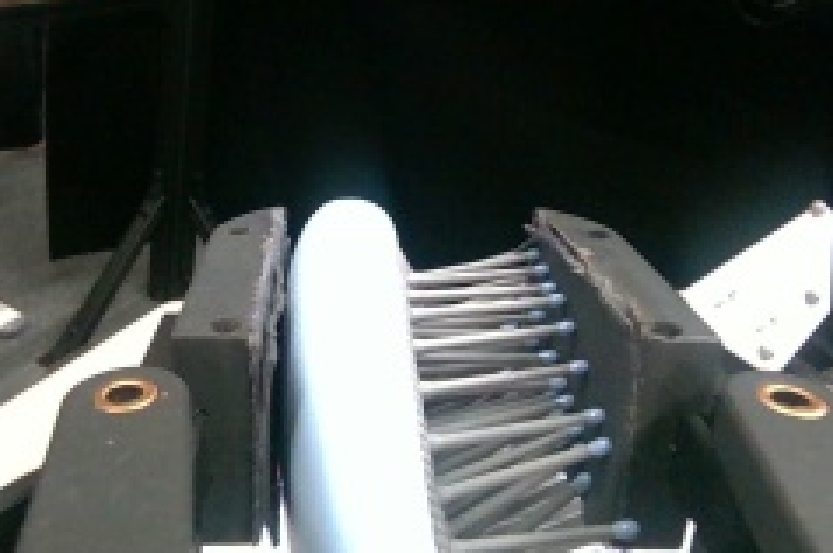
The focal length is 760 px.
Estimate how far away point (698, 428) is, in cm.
7.9
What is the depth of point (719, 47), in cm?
114.7
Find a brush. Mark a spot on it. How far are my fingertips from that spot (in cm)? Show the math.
Where the fingertips would meet: pixel (407, 274), depth ~ 11.4 cm
Brush: pixel (442, 442), depth ~ 8.9 cm
Ahead = object depth - fingertip depth = 8.9 - 11.4 = -2.5 cm
Right of the fingertips ~ 0.2 cm
Down from the fingertips ~ 1.8 cm
Total distance = sqrt(ahead**2 + right**2 + down**2) = sqrt((-2.5)**2 + 0.2**2 + 1.8**2) = 3.1 cm
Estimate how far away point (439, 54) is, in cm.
136.3
